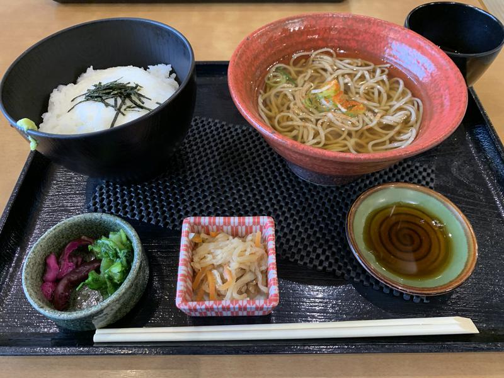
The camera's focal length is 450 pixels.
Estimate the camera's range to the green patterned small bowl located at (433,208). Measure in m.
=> Approximately 0.291 m.
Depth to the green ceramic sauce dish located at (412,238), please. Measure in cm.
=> Close to 28.2 cm.
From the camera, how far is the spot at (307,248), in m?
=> 0.285 m, roughly.
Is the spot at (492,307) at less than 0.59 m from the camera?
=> yes
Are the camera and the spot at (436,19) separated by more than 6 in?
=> yes
